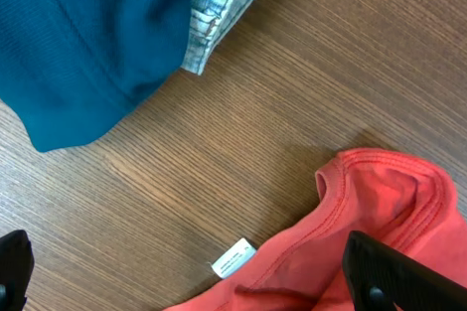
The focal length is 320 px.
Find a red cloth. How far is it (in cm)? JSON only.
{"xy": [387, 192], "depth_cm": 22.0}
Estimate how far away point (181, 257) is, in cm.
23.8
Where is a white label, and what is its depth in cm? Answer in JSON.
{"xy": [241, 251], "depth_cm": 23.5}
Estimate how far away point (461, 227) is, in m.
0.22
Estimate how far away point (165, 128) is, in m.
0.22
